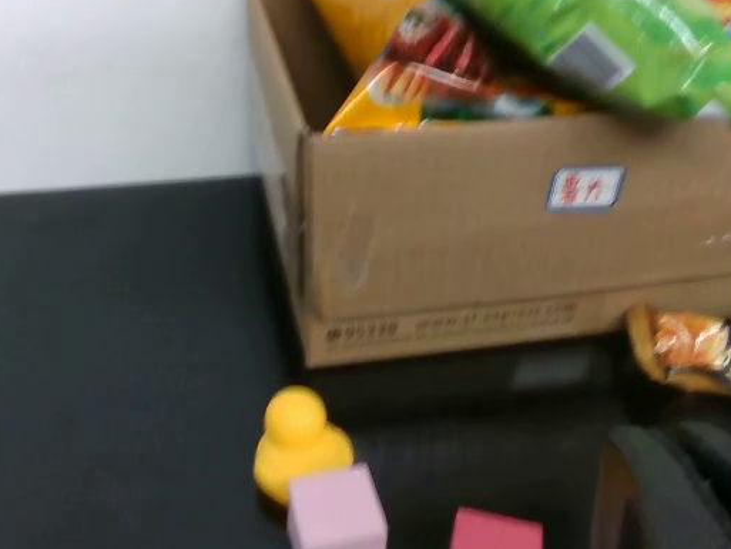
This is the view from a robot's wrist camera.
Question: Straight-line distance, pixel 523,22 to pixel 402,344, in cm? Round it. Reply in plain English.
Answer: The estimated distance from pixel 402,344 to pixel 523,22 is 19cm.

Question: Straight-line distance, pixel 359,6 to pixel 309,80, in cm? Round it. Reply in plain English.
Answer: The estimated distance from pixel 309,80 to pixel 359,6 is 12cm.

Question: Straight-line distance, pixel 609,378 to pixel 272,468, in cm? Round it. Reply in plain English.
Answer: The estimated distance from pixel 272,468 to pixel 609,378 is 20cm.

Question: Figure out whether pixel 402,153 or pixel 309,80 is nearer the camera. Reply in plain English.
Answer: Of pixel 309,80 and pixel 402,153, the one in front from the camera's view is pixel 402,153.

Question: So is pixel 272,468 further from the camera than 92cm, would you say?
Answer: No.

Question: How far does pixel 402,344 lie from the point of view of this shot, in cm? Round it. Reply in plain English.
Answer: Pixel 402,344 is at a depth of 48cm.

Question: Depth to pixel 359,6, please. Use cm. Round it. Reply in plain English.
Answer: Looking through the camera, pixel 359,6 is about 46cm away.

